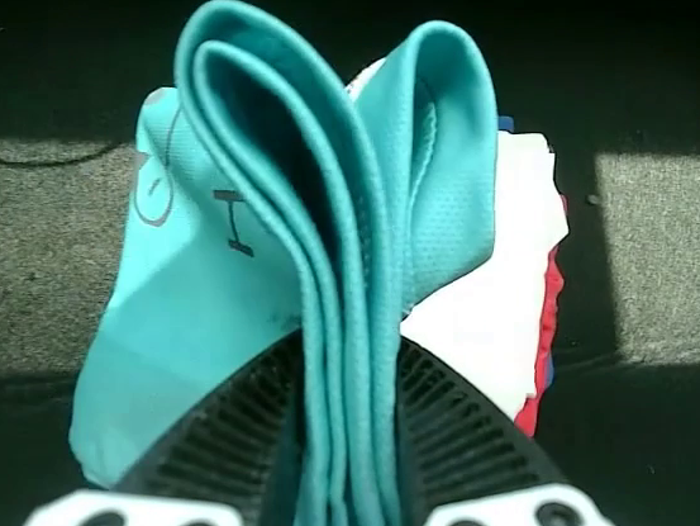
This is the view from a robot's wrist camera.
From this vantage point, how far off is the point at [431, 411], in millimeters? 104
Which is the more faraway one, the point at [266, 365] or the point at [191, 465]? point at [266, 365]
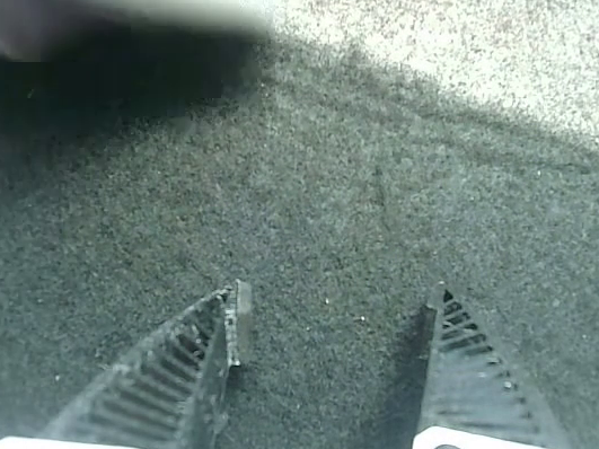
From this vantage point, how far off is the point at [424, 279], in millimeters? 138
Which is the more faraway one, the point at [518, 421] or the point at [247, 103]? point at [247, 103]
